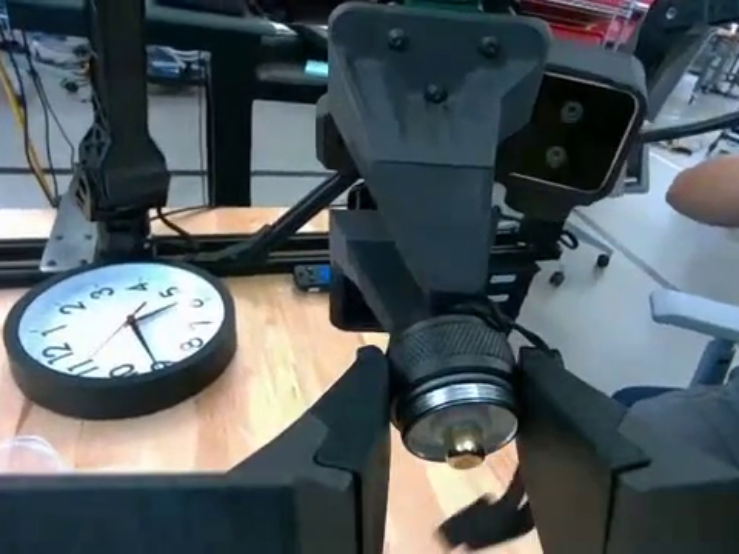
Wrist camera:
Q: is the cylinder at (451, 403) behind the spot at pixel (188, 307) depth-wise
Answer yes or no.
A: no
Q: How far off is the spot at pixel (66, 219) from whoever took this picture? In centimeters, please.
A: 56.4 centimeters.
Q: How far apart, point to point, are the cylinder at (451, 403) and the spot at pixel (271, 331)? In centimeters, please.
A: Somewhere around 48.1 centimeters.
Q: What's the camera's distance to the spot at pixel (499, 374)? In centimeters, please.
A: Roughly 9.3 centimeters from the viewpoint.
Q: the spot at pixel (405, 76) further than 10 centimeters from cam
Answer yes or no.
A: yes
